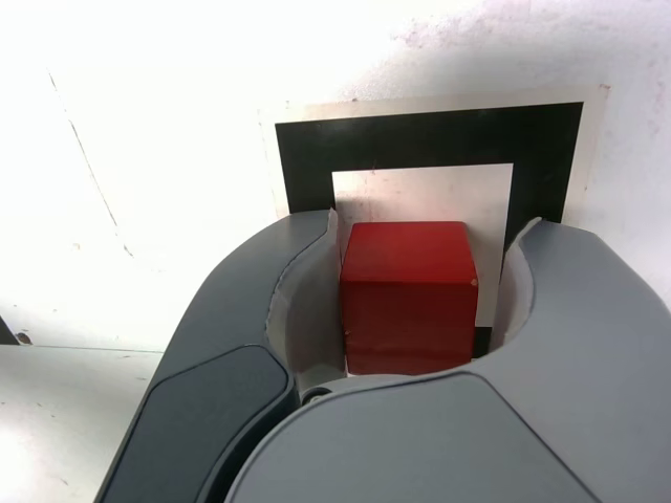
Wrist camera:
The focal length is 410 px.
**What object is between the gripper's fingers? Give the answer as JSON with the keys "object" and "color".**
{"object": "cube", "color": "red"}

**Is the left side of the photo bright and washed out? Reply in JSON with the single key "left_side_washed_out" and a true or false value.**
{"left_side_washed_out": true}

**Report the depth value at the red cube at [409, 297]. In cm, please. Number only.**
11.8

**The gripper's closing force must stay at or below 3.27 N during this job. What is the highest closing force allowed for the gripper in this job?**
The highest closing force allowed is 3.27 N.

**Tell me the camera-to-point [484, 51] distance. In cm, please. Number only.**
12.0

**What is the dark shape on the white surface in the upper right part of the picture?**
It is a thick black square outline marked on the white surface.

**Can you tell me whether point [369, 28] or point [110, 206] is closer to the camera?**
point [369, 28]

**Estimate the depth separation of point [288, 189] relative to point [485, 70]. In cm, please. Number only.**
3.0

